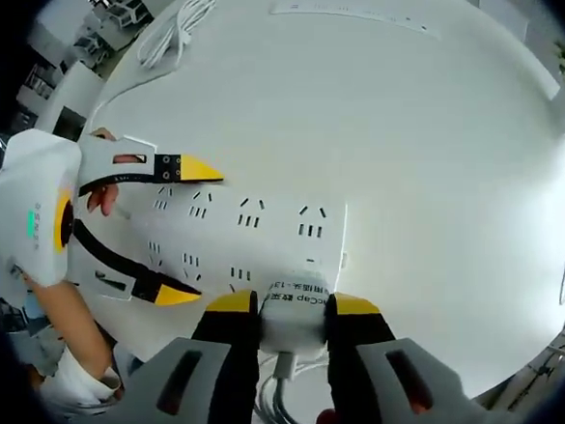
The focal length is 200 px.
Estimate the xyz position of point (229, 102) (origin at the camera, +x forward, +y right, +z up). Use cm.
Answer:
(19.9, -6.1, 12.1)

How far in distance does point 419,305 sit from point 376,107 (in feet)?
0.648

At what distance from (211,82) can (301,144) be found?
6.03 inches

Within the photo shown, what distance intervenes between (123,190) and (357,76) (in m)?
0.325

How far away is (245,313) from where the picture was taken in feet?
0.282

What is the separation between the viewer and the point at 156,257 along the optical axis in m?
0.165

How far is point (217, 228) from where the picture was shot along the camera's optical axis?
0.151 metres

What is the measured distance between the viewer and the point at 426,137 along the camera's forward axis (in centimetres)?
15.8

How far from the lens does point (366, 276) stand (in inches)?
6.09

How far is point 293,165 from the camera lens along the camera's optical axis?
0.177m

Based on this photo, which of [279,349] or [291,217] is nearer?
[279,349]

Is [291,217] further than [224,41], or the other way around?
[224,41]

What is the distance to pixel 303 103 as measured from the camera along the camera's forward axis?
0.184 m

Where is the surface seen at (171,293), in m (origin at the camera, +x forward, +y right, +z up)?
(0.147, -0.096, -0.070)

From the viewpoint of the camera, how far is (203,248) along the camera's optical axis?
0.153 m

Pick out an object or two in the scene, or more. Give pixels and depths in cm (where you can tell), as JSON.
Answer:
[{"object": "cable", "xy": [278, 398]}, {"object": "coiled white cord", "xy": [177, 25]}, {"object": "desk", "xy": [399, 102], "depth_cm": 16.7}, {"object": "strip", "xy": [244, 233], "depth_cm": 14.7}, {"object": "charger", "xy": [295, 320], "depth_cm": 8.7}]

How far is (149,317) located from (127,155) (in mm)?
191

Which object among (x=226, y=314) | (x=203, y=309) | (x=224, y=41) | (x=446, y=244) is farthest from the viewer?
(x=224, y=41)
